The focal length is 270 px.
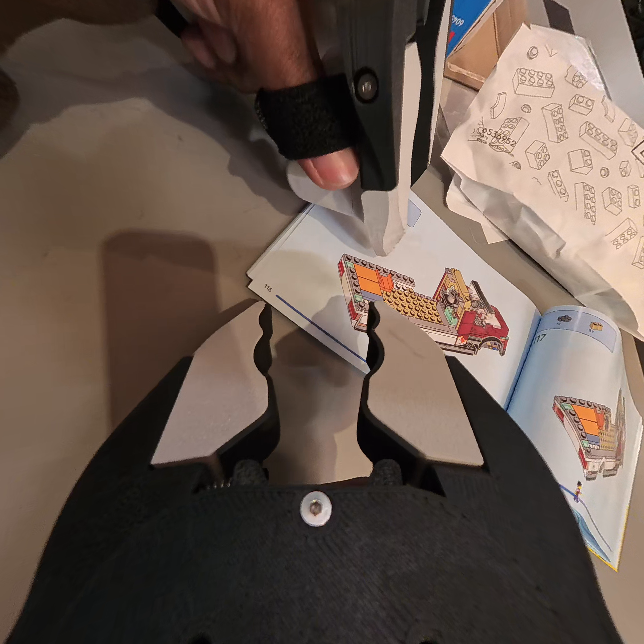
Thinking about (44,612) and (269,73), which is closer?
(44,612)

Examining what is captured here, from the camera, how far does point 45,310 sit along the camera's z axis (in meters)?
0.12

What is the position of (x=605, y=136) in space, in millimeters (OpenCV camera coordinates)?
(203, -133, 193)

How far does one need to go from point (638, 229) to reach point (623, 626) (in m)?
0.30

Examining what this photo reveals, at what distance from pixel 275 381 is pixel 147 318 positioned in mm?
68

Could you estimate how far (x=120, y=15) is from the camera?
0.14 metres

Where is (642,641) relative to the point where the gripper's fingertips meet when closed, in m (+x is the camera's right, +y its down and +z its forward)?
(0.246, 0.253, 0.062)

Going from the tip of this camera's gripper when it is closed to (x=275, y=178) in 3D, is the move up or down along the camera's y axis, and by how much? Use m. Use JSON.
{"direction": "up", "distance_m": 0.077}

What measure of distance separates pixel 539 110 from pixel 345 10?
0.20 metres

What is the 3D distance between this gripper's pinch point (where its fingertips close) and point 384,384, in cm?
7.2

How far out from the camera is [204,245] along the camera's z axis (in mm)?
141

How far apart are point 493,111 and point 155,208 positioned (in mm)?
229

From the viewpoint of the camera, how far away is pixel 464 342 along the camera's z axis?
0.604 ft

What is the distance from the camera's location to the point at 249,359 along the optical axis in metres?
0.09

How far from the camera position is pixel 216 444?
0.07 metres

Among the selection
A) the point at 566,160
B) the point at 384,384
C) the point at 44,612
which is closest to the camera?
the point at 44,612

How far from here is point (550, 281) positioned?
0.770 feet

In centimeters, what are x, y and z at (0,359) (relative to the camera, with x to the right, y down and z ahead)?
(-12.8, 1.5, 10.8)

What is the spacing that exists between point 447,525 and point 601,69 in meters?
0.55

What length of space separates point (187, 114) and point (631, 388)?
41.6 cm

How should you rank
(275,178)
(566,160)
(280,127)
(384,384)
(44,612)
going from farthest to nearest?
1. (566,160)
2. (275,178)
3. (280,127)
4. (384,384)
5. (44,612)

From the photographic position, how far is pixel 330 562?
0.04 m

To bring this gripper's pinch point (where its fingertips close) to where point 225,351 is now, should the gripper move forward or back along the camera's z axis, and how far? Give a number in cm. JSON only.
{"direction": "back", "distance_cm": 5.0}

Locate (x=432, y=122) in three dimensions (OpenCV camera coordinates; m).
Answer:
(0.059, -0.107, 0.144)

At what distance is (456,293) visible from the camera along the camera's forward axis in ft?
0.63

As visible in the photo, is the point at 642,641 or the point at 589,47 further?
the point at 589,47
